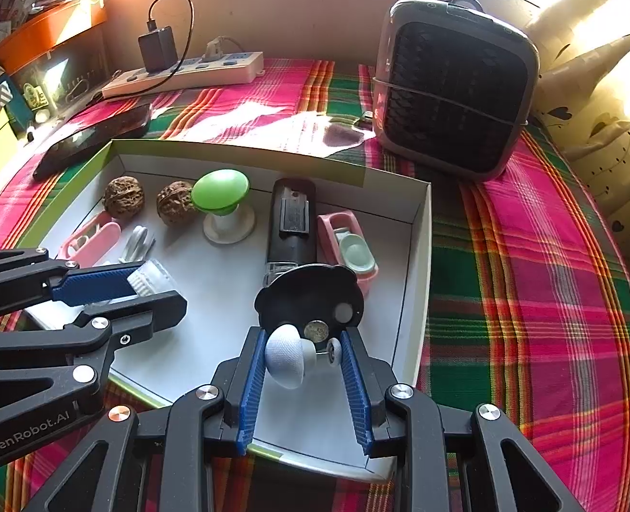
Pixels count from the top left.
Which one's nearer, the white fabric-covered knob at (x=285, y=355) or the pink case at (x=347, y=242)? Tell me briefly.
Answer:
The white fabric-covered knob is closest.
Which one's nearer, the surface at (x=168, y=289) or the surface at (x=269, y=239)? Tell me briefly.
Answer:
The surface at (x=168, y=289) is closest.
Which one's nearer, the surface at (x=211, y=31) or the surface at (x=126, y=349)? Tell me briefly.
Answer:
The surface at (x=126, y=349) is closest.
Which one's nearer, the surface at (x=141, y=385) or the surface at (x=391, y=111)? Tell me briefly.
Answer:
The surface at (x=141, y=385) is closest.
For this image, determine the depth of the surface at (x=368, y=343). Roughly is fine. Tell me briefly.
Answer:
136 millimetres.
